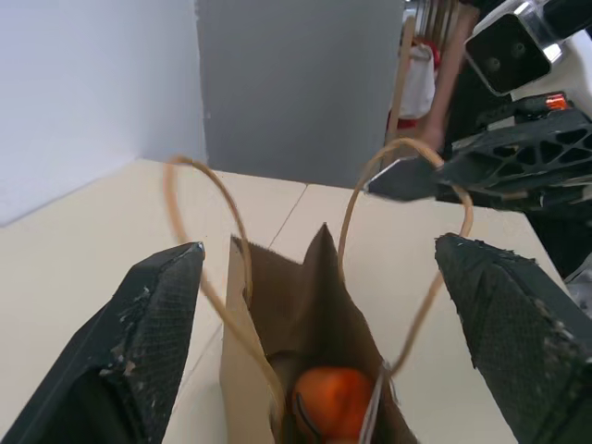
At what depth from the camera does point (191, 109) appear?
3.066ft

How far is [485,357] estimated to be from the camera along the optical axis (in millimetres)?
78

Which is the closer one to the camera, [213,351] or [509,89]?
[509,89]

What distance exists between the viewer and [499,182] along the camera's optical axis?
0.171 meters

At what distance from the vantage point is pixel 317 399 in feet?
0.752

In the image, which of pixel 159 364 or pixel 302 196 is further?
pixel 302 196

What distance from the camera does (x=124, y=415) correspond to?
0.202 feet

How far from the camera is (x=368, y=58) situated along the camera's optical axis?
2.910 feet

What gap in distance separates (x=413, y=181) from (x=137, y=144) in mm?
757

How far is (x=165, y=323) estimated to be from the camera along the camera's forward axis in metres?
0.073

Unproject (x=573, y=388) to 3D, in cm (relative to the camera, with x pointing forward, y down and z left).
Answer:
(5.7, 2.7, -4.5)

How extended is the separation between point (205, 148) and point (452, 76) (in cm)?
66.6

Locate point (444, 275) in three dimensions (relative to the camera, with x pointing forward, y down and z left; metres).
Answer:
(0.097, 0.014, -0.040)

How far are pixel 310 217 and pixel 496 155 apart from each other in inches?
17.45

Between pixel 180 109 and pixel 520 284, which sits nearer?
pixel 520 284

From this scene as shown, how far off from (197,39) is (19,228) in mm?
605

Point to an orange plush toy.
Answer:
[329,401]

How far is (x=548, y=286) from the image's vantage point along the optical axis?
0.067 metres
